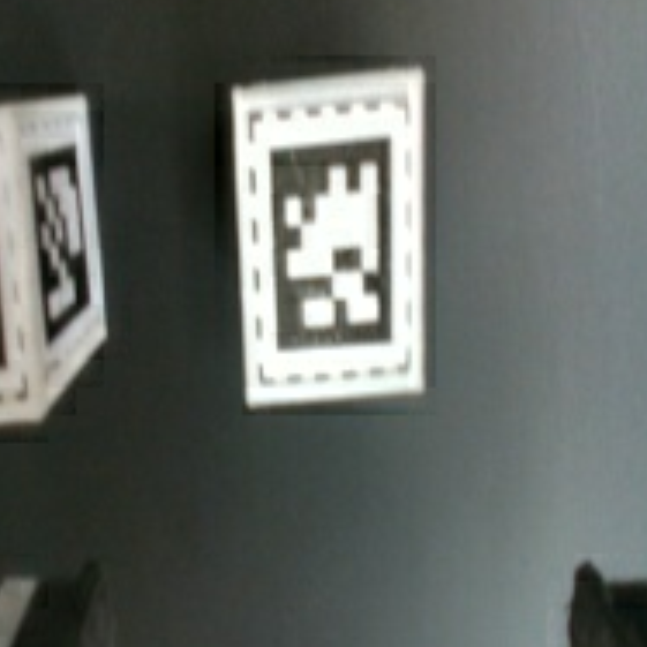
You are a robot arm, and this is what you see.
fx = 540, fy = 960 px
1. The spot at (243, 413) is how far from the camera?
Roughly 5.0 inches
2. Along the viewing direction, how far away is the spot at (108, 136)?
Roughly 4.6 inches
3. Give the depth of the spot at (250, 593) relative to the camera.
Roughly 5.3 inches
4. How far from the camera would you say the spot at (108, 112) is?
Roughly 4.6 inches
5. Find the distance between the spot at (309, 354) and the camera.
Roughly 3.7 inches
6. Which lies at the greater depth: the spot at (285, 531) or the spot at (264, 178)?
The spot at (285, 531)
